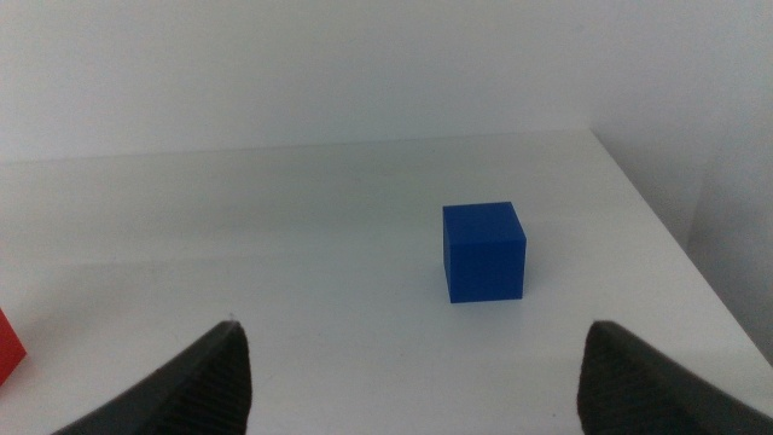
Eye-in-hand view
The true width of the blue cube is 5.3 cm.
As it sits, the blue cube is 5.2 cm tall.
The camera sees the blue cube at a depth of 35.7 cm.
